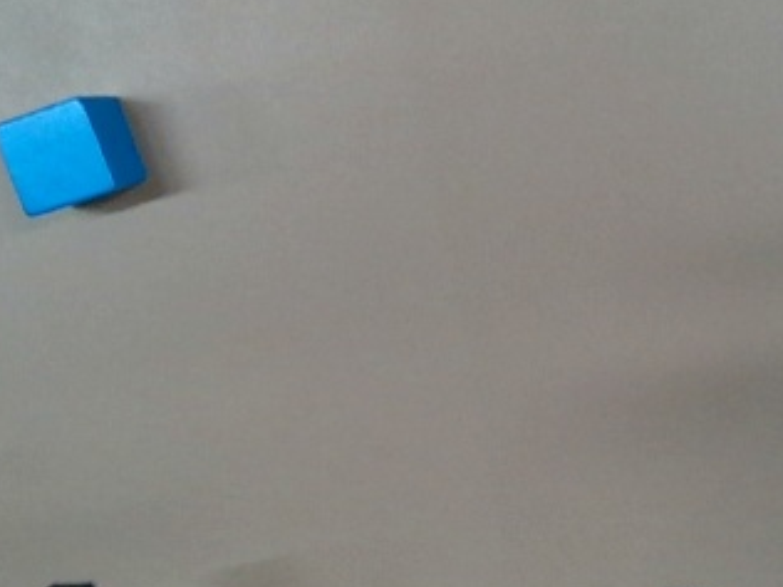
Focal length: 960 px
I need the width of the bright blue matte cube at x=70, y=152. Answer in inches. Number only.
2.5

